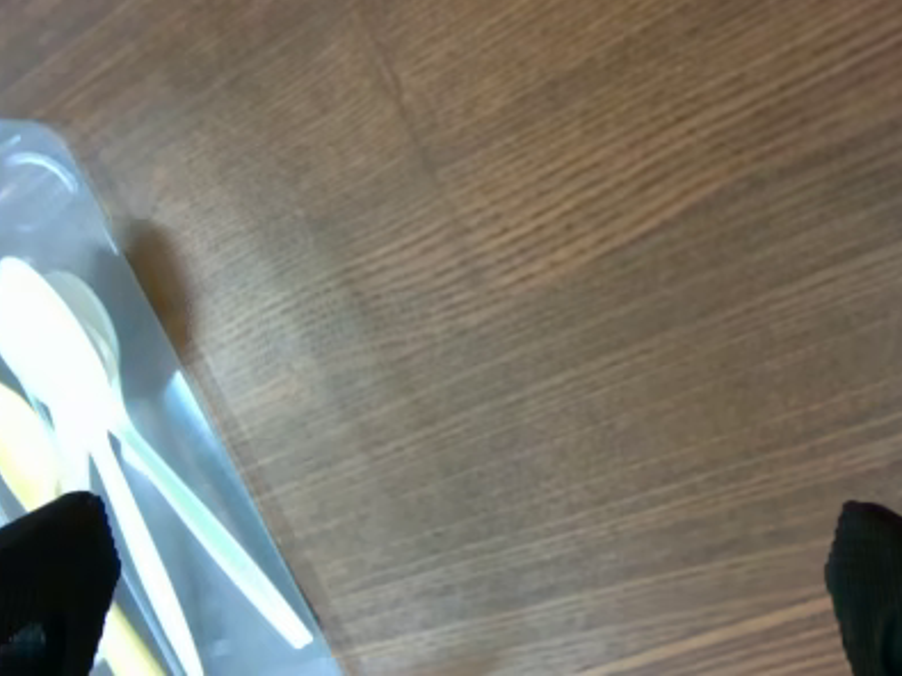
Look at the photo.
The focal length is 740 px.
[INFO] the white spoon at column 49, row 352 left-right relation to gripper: Left.
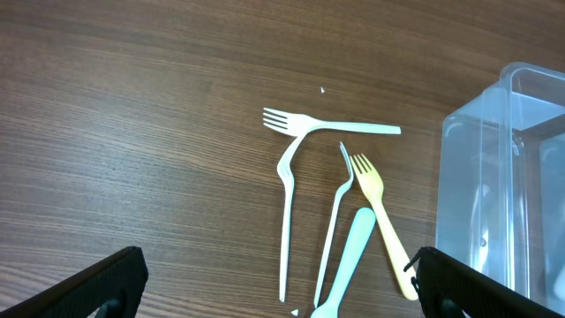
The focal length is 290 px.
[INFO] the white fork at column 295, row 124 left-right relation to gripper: Right.
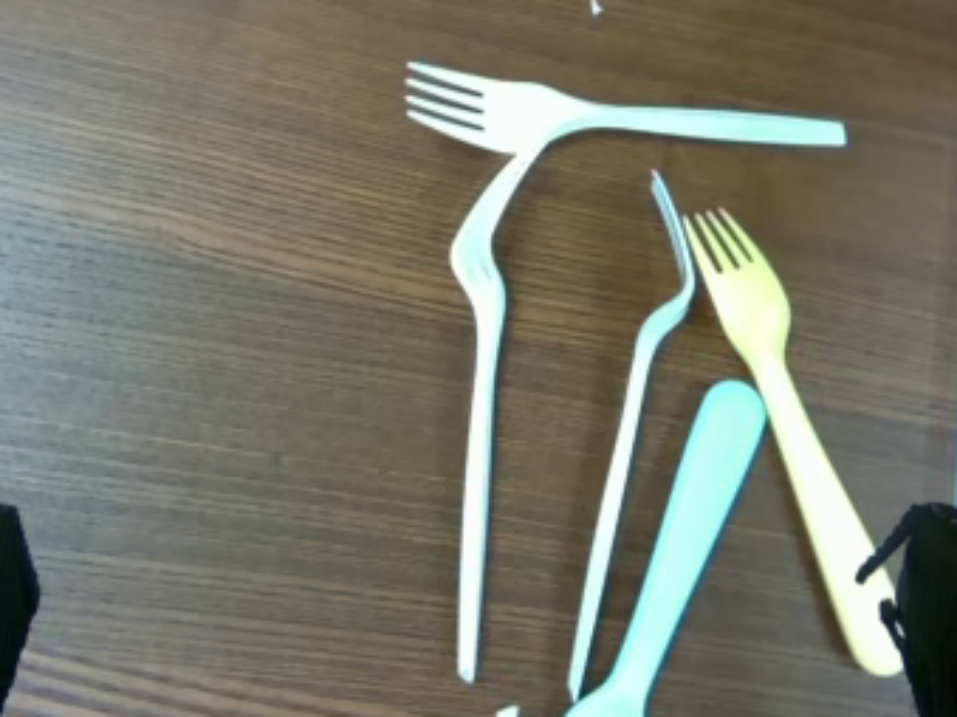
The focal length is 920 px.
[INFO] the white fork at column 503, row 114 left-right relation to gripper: Right.
